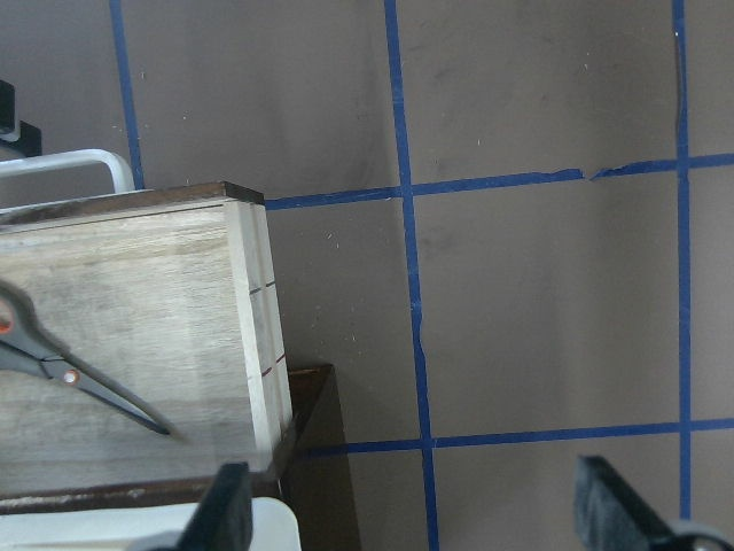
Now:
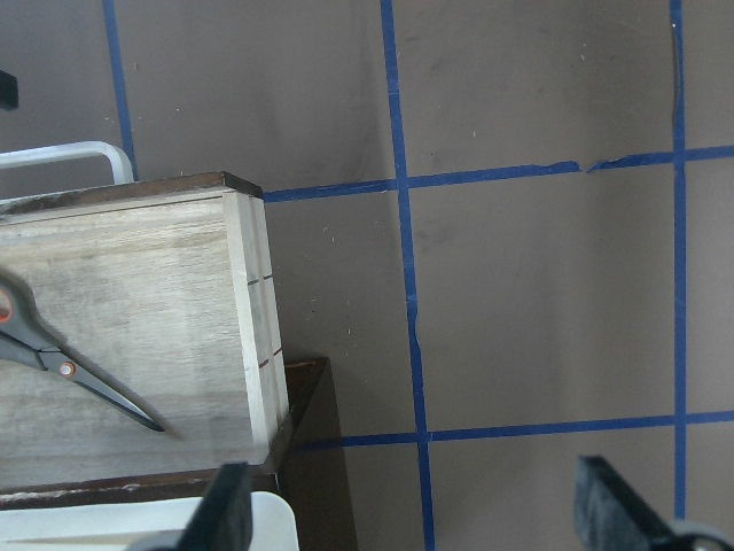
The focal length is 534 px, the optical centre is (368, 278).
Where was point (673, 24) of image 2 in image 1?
[676, 33]
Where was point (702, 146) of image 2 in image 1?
[705, 153]
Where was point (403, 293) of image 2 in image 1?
[406, 300]
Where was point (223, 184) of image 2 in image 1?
[223, 193]
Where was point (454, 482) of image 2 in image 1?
[458, 490]
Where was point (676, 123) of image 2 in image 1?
[679, 130]
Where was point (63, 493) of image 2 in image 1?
[69, 498]
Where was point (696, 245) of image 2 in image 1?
[701, 252]
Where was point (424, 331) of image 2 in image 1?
[428, 338]
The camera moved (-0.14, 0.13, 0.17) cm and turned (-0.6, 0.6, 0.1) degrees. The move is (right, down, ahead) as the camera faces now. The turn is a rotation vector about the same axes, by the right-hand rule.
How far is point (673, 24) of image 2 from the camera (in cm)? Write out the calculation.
Same point in image 1: (676, 33)
Lens distortion: small
Without the rotation = (676, 33) rotated by (0.6, -0.6, -0.1) degrees = (670, 27)
Disparity in x = 670 − 673 = -3 px, too small to triangulate
Estimated depth ≈ 43.3 cm
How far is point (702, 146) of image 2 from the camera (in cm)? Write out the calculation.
Same point in image 1: (705, 153)
Lens distortion: small
Without the rotation = (705, 153) rotated by (0.6, -0.6, -0.1) degrees = (698, 147)
Disparity in x = 698 − 702 = -4 px, too small to triangulate
Estimated depth ≈ 44.8 cm
